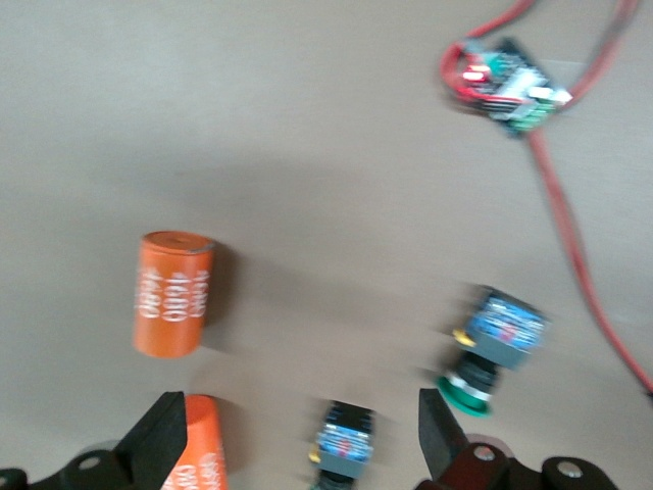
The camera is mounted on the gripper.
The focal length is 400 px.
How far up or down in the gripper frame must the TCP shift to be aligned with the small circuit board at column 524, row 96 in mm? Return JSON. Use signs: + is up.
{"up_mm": 143}
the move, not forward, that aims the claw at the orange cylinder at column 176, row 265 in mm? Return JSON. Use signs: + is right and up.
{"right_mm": -90, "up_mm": 43}
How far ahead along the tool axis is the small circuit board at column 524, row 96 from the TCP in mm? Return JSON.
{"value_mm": 72}
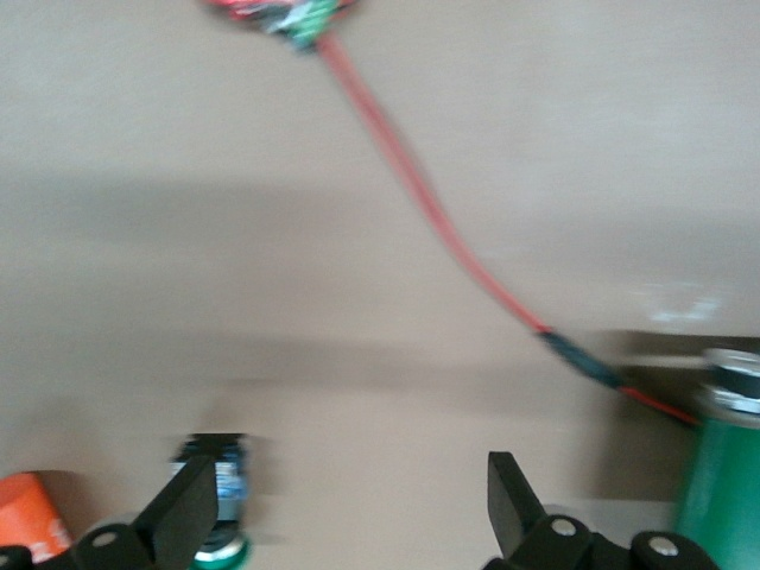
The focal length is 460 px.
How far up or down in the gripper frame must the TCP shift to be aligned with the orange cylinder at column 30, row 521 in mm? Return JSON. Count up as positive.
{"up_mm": -76}
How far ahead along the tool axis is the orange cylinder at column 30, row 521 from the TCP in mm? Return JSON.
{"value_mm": 87}
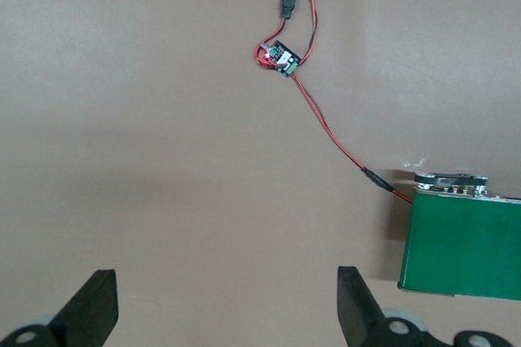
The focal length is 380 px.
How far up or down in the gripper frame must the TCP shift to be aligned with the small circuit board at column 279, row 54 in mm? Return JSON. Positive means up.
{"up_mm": 149}
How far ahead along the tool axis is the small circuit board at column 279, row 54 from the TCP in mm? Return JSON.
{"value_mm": 421}
